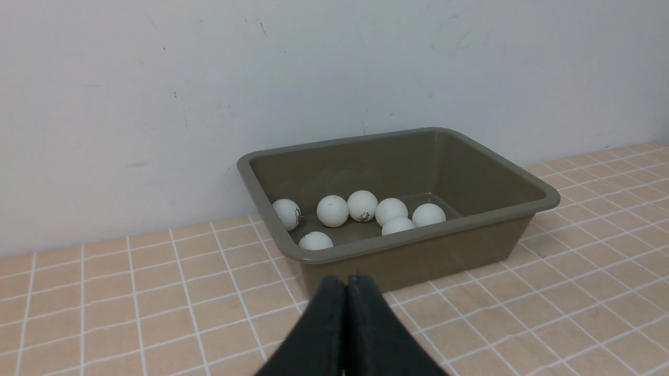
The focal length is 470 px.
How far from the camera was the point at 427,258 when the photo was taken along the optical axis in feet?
1.535

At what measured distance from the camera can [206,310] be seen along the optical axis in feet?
1.511

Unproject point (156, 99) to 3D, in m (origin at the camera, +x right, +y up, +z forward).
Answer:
(-0.195, 0.102, 0.510)

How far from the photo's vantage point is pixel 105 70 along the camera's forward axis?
477mm

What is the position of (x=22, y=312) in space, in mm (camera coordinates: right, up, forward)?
(-299, -112, 450)

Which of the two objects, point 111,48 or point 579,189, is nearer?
point 111,48

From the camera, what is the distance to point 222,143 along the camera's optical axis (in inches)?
22.18

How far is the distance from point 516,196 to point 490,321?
0.508 ft

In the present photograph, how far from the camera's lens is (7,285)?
18.96 inches

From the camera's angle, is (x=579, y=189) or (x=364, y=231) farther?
(x=579, y=189)

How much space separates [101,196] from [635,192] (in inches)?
28.35

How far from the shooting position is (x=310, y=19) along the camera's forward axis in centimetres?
53.0

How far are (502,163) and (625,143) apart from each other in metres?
0.435

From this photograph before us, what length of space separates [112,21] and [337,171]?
29.8cm

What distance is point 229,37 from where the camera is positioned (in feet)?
1.663

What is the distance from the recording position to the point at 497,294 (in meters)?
0.491

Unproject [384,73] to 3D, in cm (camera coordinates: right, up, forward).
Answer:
(6.1, 15.4, 59.9)

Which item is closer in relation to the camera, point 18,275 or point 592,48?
point 18,275

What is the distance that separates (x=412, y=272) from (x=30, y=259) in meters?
0.415

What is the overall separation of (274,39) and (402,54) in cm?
16.7

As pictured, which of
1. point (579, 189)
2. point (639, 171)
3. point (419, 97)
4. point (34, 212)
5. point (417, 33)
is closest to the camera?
point (34, 212)

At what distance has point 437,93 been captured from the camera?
64.5 cm

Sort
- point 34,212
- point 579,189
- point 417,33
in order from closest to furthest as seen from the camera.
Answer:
point 34,212 < point 417,33 < point 579,189
